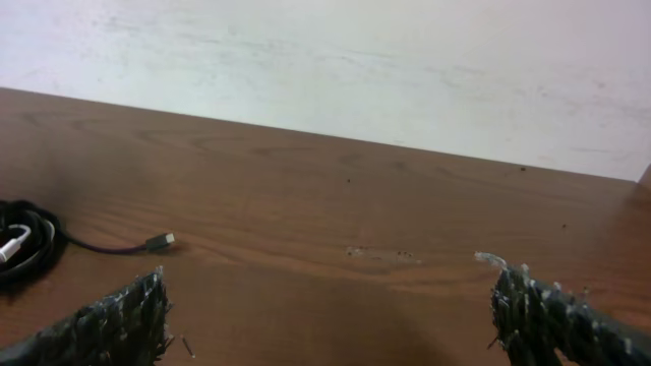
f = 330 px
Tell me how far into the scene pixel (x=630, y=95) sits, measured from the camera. It's roughly 55.9 centimeters from the lens.
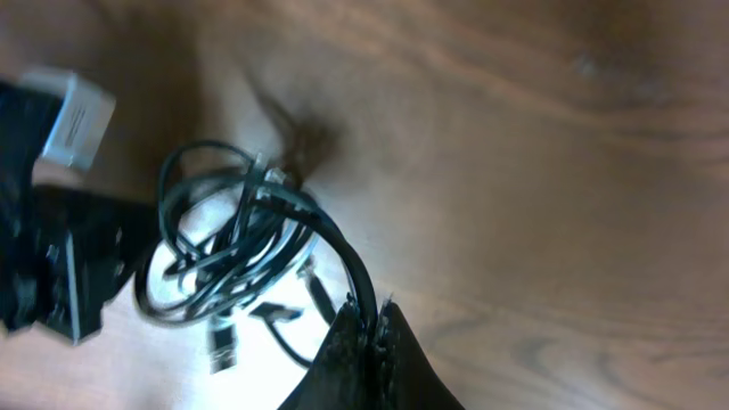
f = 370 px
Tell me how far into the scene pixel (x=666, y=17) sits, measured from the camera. It's roughly 27.6 centimeters from the lens.
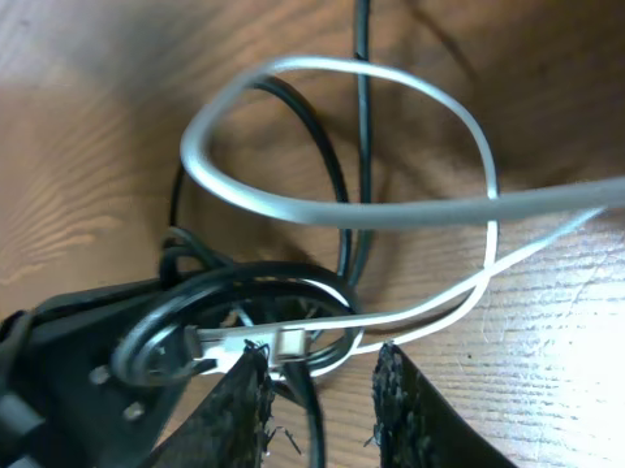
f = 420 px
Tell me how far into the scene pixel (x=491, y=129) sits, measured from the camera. It's roughly 13.4 centimeters from the lens.
